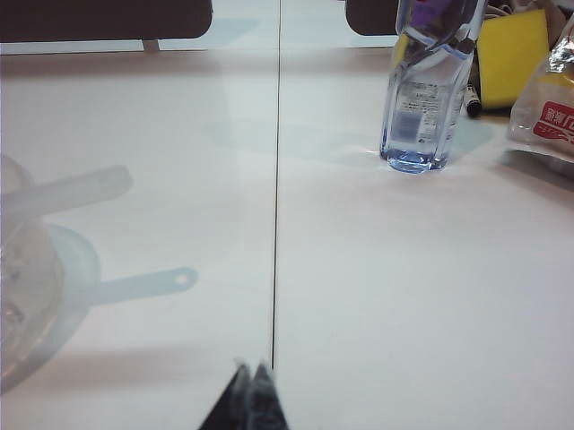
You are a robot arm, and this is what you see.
**Ignoring left-right and up-down, how far ahead of the fingers along the approach axis is the blurred shovel handle at [67, 192]?
(a) 24 centimeters
(b) 47 centimeters**
(a) 24 centimeters

**Determine how far the end effector tips are from the tub at [18, 296].
(a) 37 centimeters
(b) 101 centimeters
(c) 22 centimeters
(d) 61 centimeters**
(c) 22 centimeters

**Measure the gap from the fingertips to the plastic bag at [547, 113].
(a) 35 centimeters
(b) 52 centimeters
(c) 78 centimeters
(d) 24 centimeters**
(a) 35 centimeters

